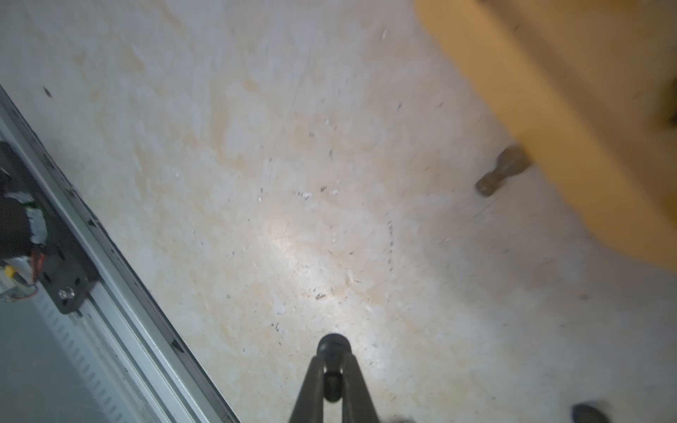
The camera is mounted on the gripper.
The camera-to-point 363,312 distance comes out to 7.2 in.
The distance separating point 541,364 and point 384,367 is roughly 4.0 in.
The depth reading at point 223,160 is 8.0 in.
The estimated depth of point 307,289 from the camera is 7.6 in.
